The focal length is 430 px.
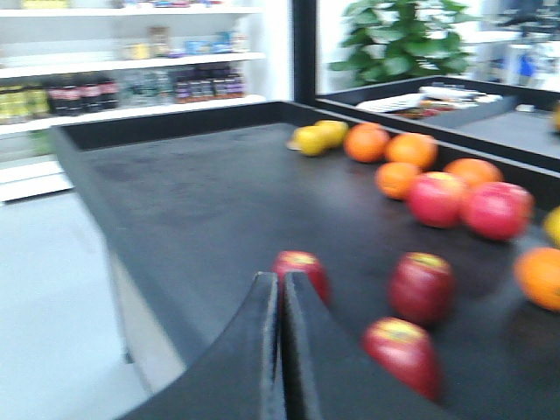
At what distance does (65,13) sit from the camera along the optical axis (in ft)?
7.86

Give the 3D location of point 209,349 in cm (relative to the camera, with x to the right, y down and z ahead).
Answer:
(-1.2, 2.7, 7.8)

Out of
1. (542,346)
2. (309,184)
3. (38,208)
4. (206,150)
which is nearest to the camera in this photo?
(542,346)

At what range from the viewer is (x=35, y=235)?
2145mm

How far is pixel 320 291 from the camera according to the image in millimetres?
491

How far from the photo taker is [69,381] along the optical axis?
131.1cm

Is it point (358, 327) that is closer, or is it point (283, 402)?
point (283, 402)

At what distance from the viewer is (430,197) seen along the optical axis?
71.5cm

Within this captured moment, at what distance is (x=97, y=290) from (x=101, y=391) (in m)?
0.53

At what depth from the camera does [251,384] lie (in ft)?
0.22

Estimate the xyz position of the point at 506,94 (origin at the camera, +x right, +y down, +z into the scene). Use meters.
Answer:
(0.853, -0.381, 1.636)

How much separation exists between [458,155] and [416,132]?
0.22m

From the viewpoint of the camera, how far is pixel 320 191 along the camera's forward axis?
0.91m

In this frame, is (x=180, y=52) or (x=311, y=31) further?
(x=180, y=52)

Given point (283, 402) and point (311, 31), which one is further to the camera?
point (311, 31)

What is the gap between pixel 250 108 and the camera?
1390 millimetres

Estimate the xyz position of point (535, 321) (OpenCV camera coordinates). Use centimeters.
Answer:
(30.8, 15.0, 52.3)

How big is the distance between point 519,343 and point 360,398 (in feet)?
1.69

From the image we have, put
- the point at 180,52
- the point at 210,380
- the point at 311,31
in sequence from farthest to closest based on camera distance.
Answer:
the point at 180,52 > the point at 311,31 > the point at 210,380

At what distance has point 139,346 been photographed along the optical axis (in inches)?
45.03

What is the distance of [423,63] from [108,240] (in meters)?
2.49

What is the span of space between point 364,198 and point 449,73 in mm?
2168

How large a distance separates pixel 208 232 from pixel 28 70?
2.23m
